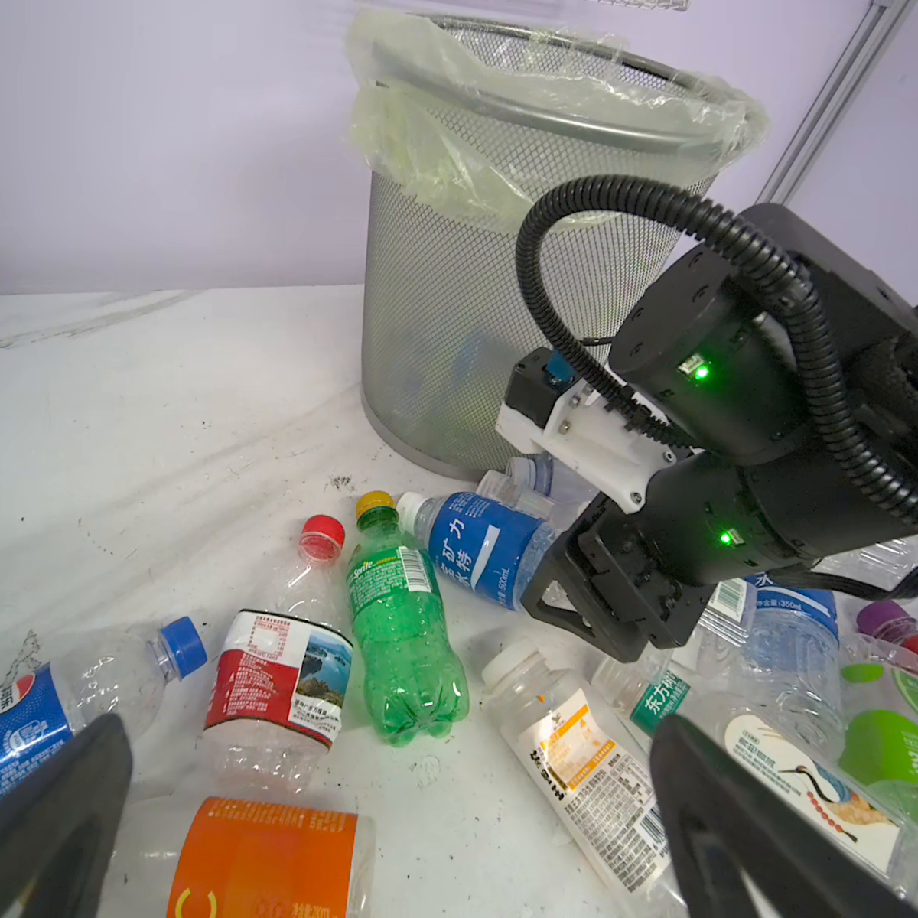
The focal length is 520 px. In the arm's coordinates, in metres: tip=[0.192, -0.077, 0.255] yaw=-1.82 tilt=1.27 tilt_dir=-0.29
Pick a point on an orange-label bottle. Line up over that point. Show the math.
Orange-label bottle: at (269, 859)
Spot straight below the gripper: below the picture
Error right in the picture ≈ -0.028 m
Error up in the picture ≈ 0.017 m
Picture right, in the arm's axes = (cos(yaw), sin(yaw)) = (cos(-1.82), sin(-1.82)) = (-0.247, -0.969)
Picture up, in the arm's axes = (-sin(yaw), cos(yaw)) = (0.969, -0.247)
Move = error right × picture right + error up × picture up = -0.028 × (-0.247, -0.969) + 0.017 × (0.969, -0.247) = (0.023, 0.023) m
Target = tip + move = (0.192, -0.077) + (0.023, 0.023) = (0.215, -0.054) m
Length of the move = √(0.023² + 0.023²) = 0.033 m
Lined up already (within 0.02 m)? 0.033 ≥ 0.02, so no
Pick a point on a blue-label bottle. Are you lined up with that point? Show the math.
Blue-label bottle: at (476, 548)
Spot straight below the gripper: below the picture
Error right in the picture ≈ 0.086 m
Error up in the picture ≈ 0.181 m
Picture right, in the arm's axes = (cos(yaw), sin(yaw)) = (cos(-1.82), sin(-1.82)) = (-0.247, -0.969)
Picture up, in the arm's axes = (-sin(yaw), cos(yaw)) = (0.969, -0.247)
Move = error right × picture right + error up × picture up = 0.086 × (-0.247, -0.969) + 0.181 × (0.969, -0.247) = (0.154, -0.128) m
Target = tip + move = (0.192, -0.077) + (0.154, -0.128) = (0.346, -0.205) m
Length of the move = √(0.154² + (-0.128)²) = 0.200 m
Lined up (within 0.02 m)? 0.200 ≥ 0.02, so no
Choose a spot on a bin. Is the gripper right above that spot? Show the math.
Bin: at (468, 318)
Spot straight below the gripper: below the picture
Error right in the picture ≈ 0.068 m
Error up in the picture ≈ 0.292 m
Picture right, in the arm's axes = (cos(yaw), sin(yaw)) = (cos(-1.82), sin(-1.82)) = (-0.247, -0.969)
Picture up, in the arm's axes = (-sin(yaw), cos(yaw)) = (0.969, -0.247)
Move = error right × picture right + error up × picture up = 0.068 × (-0.247, -0.969) + 0.292 × (0.969, -0.247) = (0.266, -0.138) m
Target = tip + move = (0.192, -0.077) + (0.266, -0.138) = (0.458, -0.215) m
Length of the move = √(0.266² + (-0.138)²) = 0.300 m
Lined up (within 0.02 m)? 0.300 ≥ 0.02, so no
